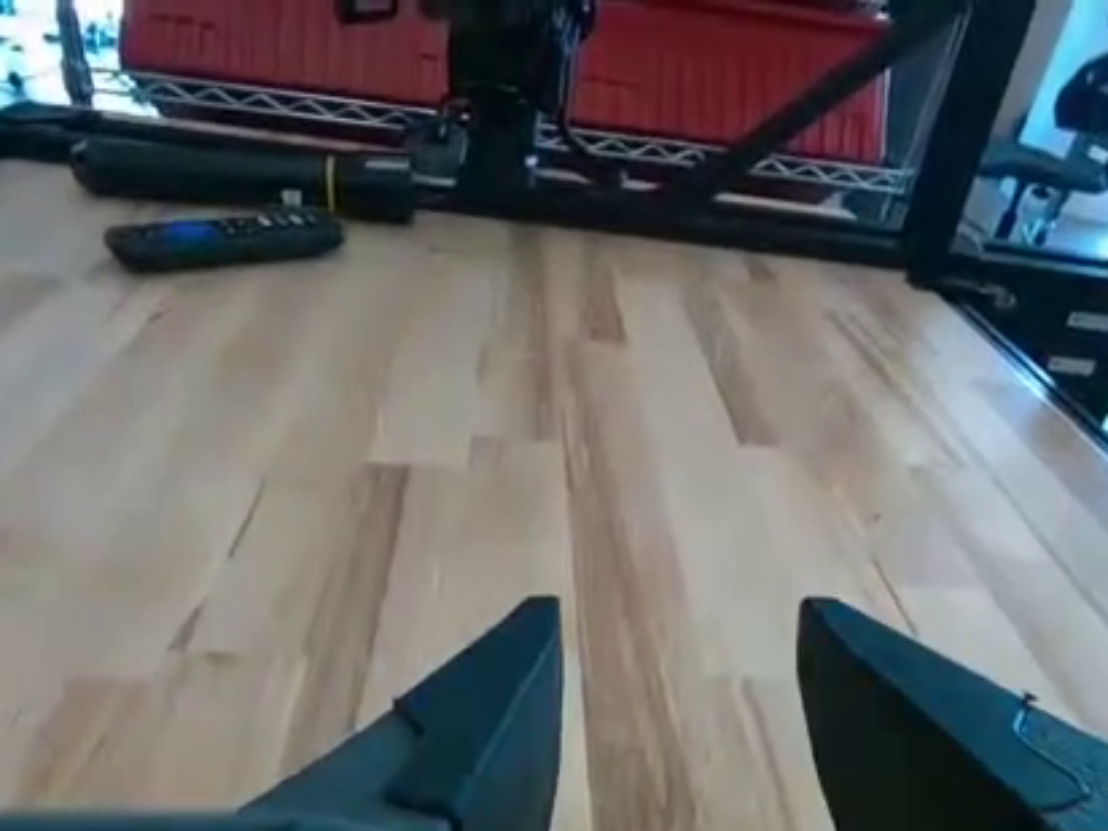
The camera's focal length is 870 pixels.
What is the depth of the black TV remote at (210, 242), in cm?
49.6
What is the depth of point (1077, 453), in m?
0.465
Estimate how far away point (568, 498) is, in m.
0.346
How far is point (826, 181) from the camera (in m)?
0.772
